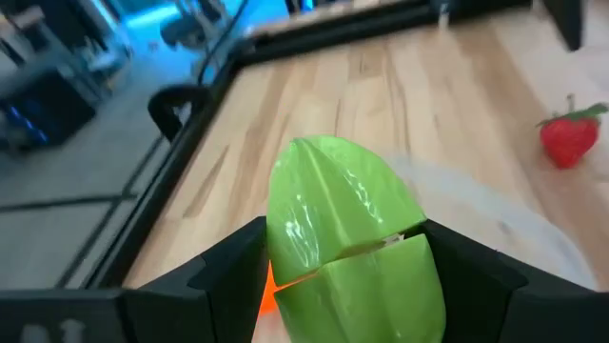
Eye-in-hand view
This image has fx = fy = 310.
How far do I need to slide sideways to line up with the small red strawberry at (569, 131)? Maybe 16.6 centimetres to the right.
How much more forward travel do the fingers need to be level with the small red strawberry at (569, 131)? Looks like 10.7 centimetres.
